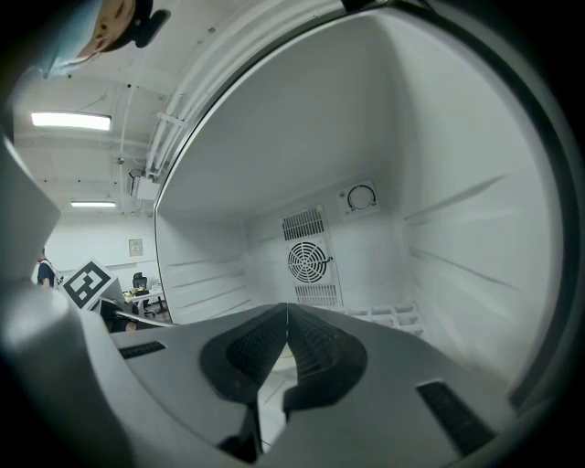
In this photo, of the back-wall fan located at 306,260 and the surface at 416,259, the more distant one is the back-wall fan located at 306,260.
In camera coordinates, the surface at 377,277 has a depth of 20.0 centimeters.
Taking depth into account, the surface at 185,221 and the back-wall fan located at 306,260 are 25.5 centimeters apart.
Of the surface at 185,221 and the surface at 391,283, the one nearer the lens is the surface at 391,283.
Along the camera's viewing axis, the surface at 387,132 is 10.5 centimeters out.
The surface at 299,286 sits 27.8 centimeters from the camera.
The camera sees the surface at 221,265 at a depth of 29.0 centimeters.
